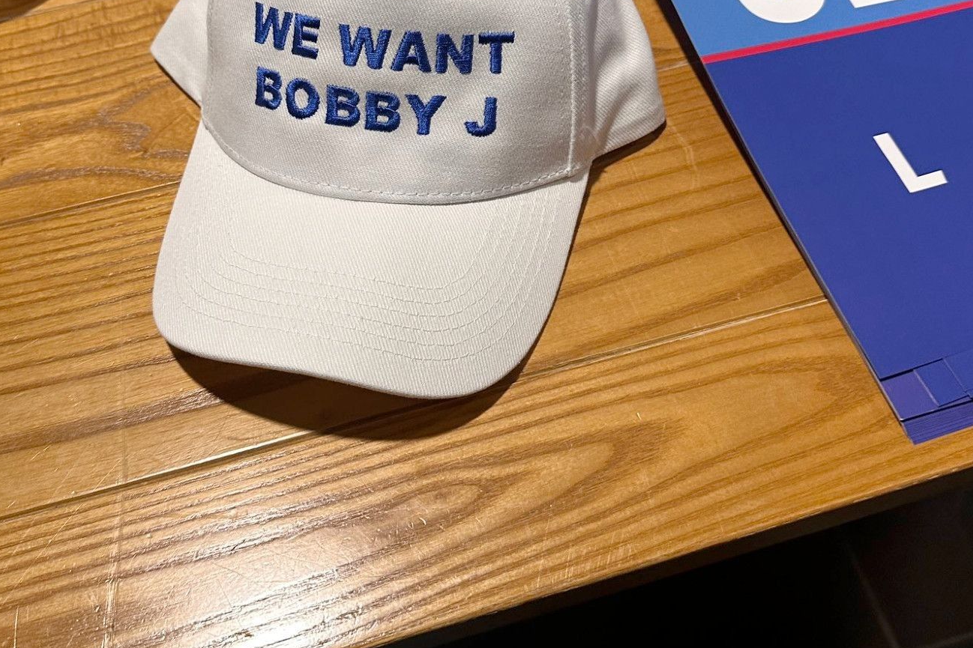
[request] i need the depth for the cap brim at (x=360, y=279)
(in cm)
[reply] 55.5 cm
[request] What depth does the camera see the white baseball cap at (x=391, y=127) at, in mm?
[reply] 573 mm
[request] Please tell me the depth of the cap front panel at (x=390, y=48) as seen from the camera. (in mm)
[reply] 567 mm
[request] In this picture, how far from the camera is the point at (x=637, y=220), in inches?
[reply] 23.7 in
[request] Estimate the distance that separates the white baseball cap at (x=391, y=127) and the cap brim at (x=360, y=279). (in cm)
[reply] 6.5 cm
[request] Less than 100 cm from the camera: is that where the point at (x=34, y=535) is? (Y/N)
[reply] Y
